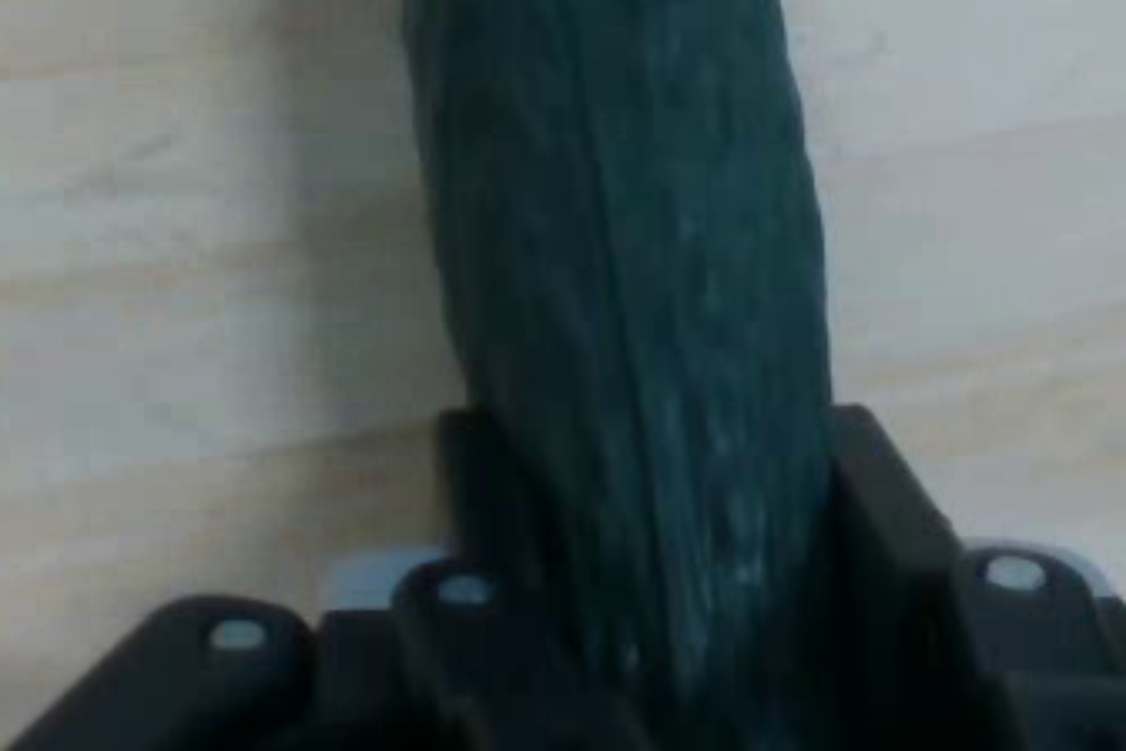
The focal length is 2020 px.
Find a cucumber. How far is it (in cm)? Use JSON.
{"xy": [624, 226], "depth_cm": 17.6}
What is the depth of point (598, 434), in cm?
17.3
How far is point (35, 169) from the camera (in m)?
0.216
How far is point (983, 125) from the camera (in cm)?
24.0
